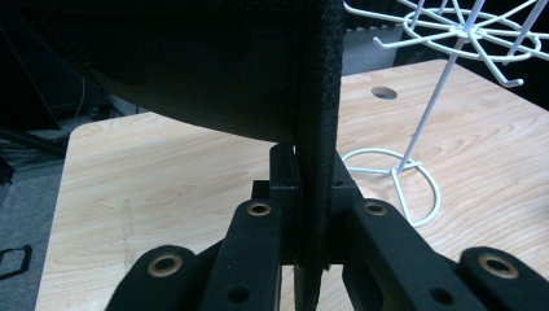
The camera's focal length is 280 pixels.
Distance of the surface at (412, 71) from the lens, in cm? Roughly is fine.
62cm
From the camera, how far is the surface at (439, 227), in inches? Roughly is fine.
13in
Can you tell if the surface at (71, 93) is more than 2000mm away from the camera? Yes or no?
no
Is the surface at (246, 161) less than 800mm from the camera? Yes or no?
yes
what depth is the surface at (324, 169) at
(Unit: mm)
71mm
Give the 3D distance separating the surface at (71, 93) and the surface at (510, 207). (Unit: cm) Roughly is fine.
150cm
